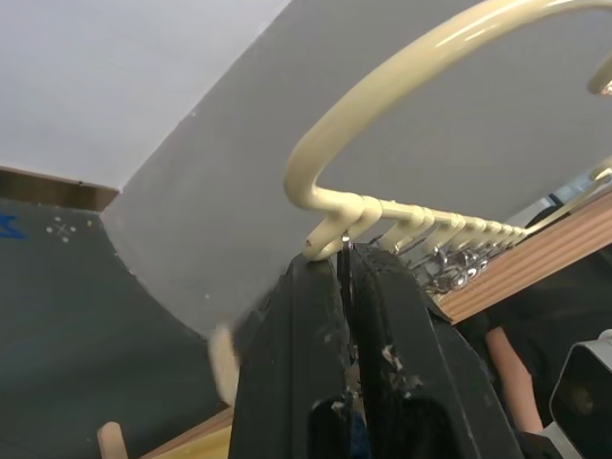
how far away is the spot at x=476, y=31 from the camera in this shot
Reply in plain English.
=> The estimated depth of the spot at x=476, y=31 from the camera is 6.4cm.
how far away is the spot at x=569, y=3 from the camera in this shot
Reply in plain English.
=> The estimated depth of the spot at x=569, y=3 from the camera is 7.0cm.
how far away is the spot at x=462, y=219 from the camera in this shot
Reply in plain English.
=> The estimated depth of the spot at x=462, y=219 from the camera is 13.7cm.
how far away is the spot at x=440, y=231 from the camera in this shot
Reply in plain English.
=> The estimated depth of the spot at x=440, y=231 from the camera is 12.9cm.
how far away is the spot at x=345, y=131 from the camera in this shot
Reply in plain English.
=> The estimated depth of the spot at x=345, y=131 from the camera is 7.1cm.
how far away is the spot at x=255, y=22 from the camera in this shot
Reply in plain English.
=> The estimated depth of the spot at x=255, y=22 from the camera is 87.7cm.
